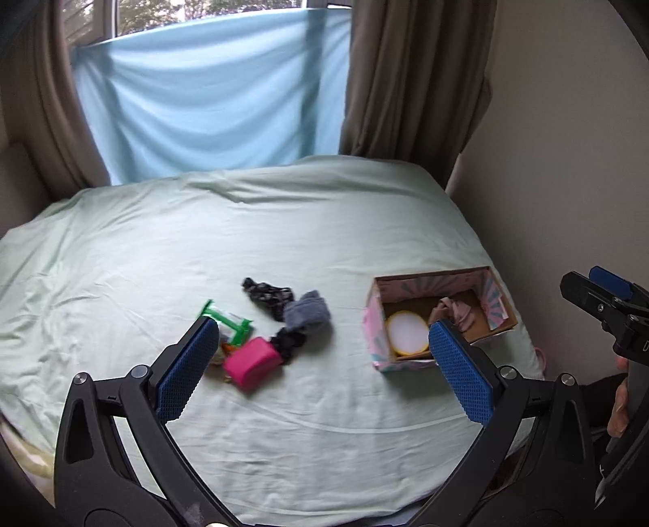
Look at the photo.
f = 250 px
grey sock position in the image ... (307,313)
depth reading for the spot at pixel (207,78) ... 74 cm.
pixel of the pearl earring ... Not in this picture.
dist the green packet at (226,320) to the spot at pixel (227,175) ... 55 cm.
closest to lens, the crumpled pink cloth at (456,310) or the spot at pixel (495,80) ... The crumpled pink cloth at (456,310).
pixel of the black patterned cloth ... (265,294)
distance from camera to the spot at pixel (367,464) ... 32 cm.
